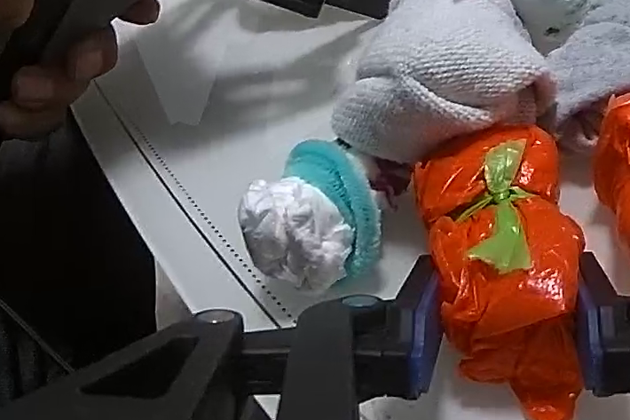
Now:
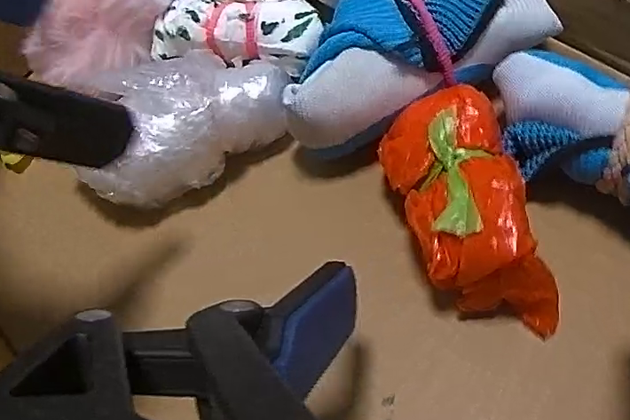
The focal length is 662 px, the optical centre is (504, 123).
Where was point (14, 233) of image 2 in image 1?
out of view
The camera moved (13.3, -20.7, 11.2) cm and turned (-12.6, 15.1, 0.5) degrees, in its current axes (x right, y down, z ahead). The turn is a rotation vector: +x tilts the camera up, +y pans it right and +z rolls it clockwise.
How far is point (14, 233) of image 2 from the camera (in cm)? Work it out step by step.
In image 1: out of view, so can't triangulate
Estimated depth ≈ 19.5 cm
